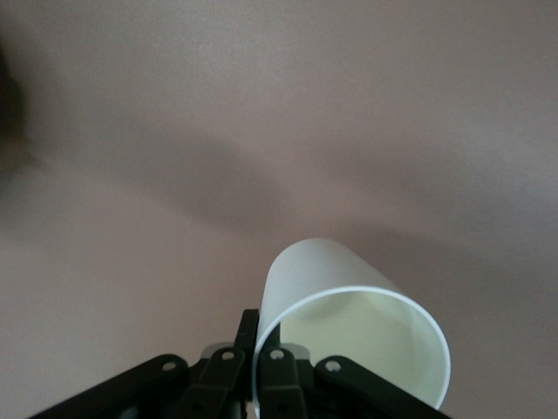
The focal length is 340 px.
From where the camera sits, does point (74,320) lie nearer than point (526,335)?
no
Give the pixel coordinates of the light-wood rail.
I can't tell, because I don't see any light-wood rail.
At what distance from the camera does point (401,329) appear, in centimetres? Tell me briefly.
The camera is 17.5 centimetres from point (401,329).
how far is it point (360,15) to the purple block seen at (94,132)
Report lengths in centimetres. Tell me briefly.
The camera can't see the purple block from here.
